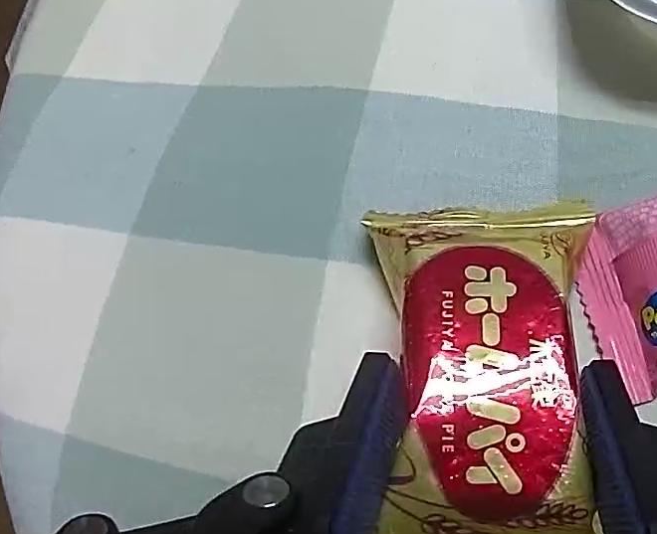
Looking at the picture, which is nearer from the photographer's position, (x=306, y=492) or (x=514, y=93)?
(x=306, y=492)

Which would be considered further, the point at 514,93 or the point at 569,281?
the point at 514,93

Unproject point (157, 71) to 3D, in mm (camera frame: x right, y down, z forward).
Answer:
(-62, -66, 203)

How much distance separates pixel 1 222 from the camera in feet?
0.605

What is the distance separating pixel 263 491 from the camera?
0.273 feet

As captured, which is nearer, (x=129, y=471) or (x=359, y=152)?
(x=129, y=471)

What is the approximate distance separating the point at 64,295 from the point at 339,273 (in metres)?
0.081

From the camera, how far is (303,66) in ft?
0.639

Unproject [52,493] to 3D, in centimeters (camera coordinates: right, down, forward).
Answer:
(-7.5, 5.8, 14.2)

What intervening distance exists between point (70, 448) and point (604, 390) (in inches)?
5.08

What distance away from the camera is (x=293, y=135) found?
0.182 m

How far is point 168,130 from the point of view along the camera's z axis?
18.9cm

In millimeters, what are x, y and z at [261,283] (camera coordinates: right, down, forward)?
(-18, 4, 160)

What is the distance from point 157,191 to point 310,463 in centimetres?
11.3

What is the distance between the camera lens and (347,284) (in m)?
0.157

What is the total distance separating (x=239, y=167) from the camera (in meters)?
0.179

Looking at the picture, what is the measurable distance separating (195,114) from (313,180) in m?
0.049

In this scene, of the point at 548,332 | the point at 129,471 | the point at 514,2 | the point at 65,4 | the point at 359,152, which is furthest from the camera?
the point at 65,4

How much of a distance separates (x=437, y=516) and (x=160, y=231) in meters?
0.109

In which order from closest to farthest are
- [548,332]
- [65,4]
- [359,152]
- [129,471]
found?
[548,332] → [129,471] → [359,152] → [65,4]

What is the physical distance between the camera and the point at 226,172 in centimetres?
17.9

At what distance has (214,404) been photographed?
0.147 metres

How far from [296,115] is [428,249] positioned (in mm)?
72
